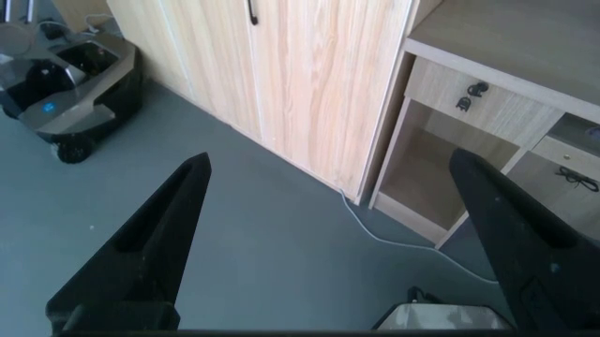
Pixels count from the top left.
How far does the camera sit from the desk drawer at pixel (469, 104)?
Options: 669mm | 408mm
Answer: 669mm
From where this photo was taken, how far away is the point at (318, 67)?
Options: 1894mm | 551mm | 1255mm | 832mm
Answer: 832mm
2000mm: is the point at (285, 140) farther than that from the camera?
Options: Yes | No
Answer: No
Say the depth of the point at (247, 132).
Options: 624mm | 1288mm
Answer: 1288mm
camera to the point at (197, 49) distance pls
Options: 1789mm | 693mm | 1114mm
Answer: 1114mm
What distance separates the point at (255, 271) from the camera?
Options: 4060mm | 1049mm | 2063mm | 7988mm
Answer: 1049mm
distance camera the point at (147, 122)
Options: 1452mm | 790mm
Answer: 1452mm
